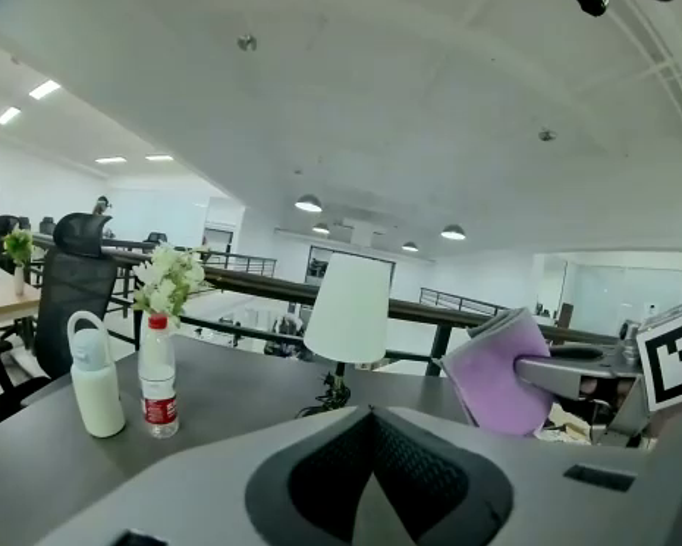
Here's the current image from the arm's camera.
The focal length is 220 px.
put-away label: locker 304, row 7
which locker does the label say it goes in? locker 304
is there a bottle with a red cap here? yes, there's a clear bottle with a red cap.
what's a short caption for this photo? gripper's view of an office tabletop
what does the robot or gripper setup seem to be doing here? handling a purple cloth
How far into the scene is the lamp at x=349, y=310, counting from the camera? 352 mm
